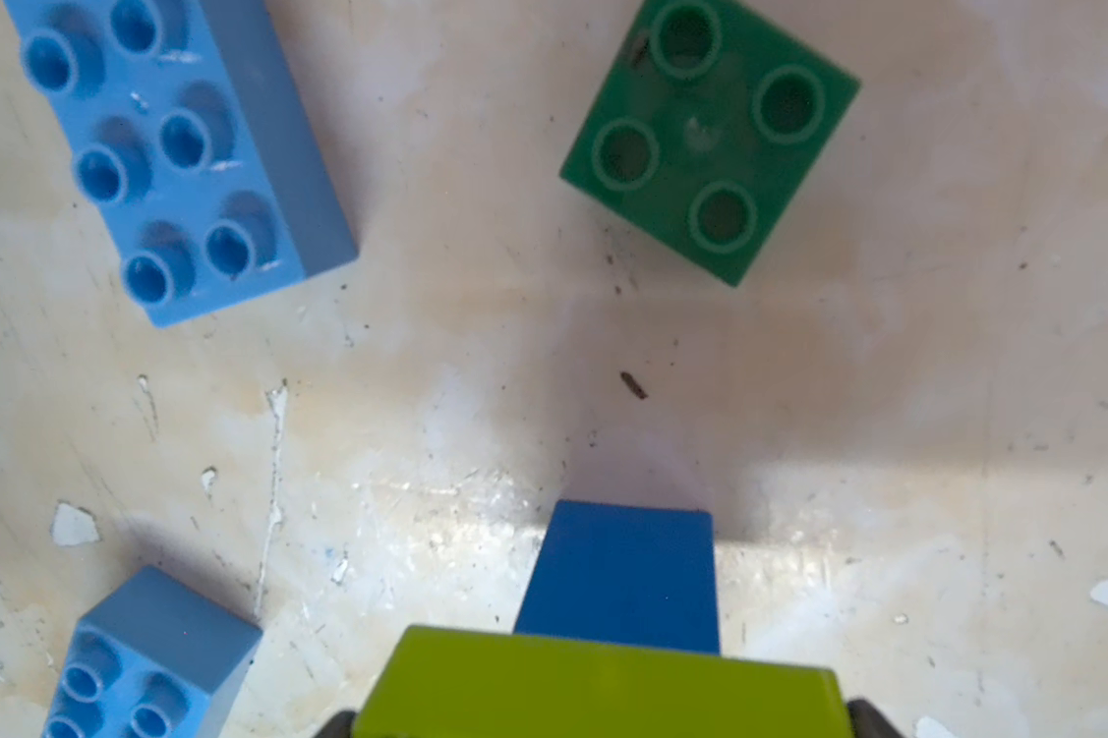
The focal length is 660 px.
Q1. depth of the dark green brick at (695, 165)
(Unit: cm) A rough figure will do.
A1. 10 centimetres or so.

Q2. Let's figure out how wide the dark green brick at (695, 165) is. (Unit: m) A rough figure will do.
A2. About 0.03 metres.

